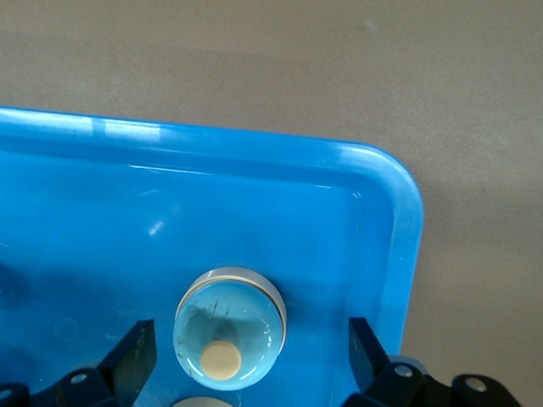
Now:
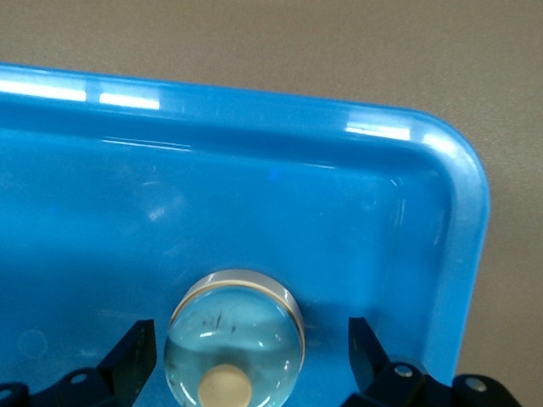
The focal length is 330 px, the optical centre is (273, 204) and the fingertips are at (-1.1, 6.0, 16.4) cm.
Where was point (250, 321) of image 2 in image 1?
[240, 307]
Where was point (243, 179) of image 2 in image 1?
[233, 194]
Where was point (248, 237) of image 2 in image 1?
[238, 241]
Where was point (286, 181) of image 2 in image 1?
[269, 195]
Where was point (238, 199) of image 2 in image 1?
[230, 210]
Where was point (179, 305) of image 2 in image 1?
[185, 295]
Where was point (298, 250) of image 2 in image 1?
[279, 250]
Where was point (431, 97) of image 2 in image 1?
[385, 126]
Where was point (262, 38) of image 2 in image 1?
[247, 80]
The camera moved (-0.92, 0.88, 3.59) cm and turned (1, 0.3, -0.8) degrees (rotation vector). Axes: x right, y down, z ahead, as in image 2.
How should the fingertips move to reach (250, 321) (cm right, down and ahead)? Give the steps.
In image 1: (240, 307)
Lens distortion: small
Without the rotation = (240, 307) rotated by (-1, -0.3, 0.8) degrees = (237, 313)
Parallax in x = 237 - 250 = -13 px
Pixels from centre = 237 - 273 = -36 px
Depth = (focal length × move right - pixels from centre × move ahead) / parallax = (330 × (-0.92) - (-36) × 3.59) / (-13) = (-303.6 - (-129.24)) / (-13) = -174.36 / (-13) = 13.4 cm
Right of the camera = (x - centre x) × depth / focal length = (250 - 273) × 13.4 / 330 = -0.9 cm
Down from the camera = (y - centre y) × depth / focal length = (321 - 204) × 13.4 / 330 = 4.8 cm
Offset = (right, down, depth) - fingertips = (-0.9, 4.8, 13.4) - (-1.1, 6.0, 16.4) = (0.2, -1.2, -3.0) cm
Is that point where the fingertips would close? maybe
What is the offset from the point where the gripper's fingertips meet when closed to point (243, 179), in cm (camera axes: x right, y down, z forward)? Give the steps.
In image 1: (233, 194)
Lens distortion: small
Without the rotation = (233, 194) rotated by (-1, -0.3, 0.8) degrees = (231, 199)
Parallax in y = 199 - 179 = 20 px
Pixels from centre = 199 - 204 = -5 px
Depth = (focal length × move down - pixels from centre × move ahead) / parallax = (330 × 0.88 - (-5) × 3.59) / 20 = (290.4 - (-17.95)) / 20 = 308.35 / 20 = 15.4 cm
Right of the camera = (x - centre x) × depth / focal length = (243 - 273) × 15.4 / 330 = -1.4 cm
Down from the camera = (y - centre y) × depth / focal length = (179 - 204) × 15.4 / 330 = -1.2 cm
Offset = (right, down, depth) - fingertips = (-1.4, -1.2, 15.4) - (-1.1, 6.0, 16.4) = (-0.3, -7.2, -1.0) cm
Is that point where the fingertips would close? no
